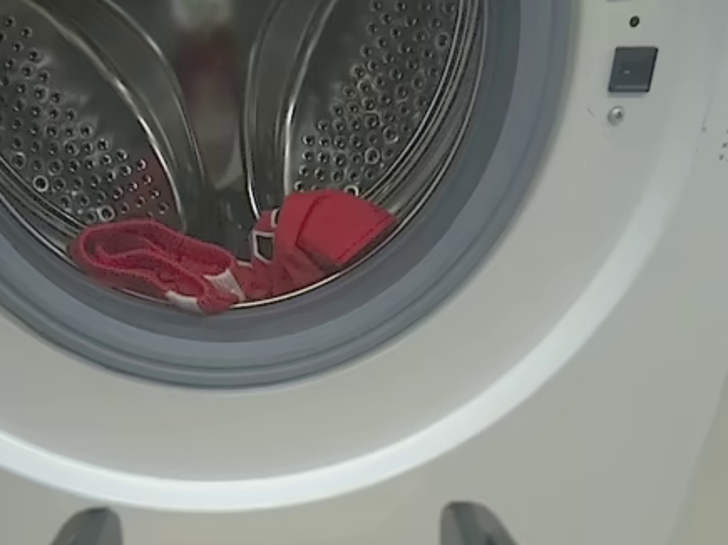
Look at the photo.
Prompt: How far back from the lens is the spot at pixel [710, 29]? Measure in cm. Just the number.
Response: 39.9

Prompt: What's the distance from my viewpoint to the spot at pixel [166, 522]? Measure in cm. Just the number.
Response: 44.5

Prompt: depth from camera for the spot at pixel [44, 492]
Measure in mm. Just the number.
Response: 419

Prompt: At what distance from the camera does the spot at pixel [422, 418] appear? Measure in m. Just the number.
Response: 0.460

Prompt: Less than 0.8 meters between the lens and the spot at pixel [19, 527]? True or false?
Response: true

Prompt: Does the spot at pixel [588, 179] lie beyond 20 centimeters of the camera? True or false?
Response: true

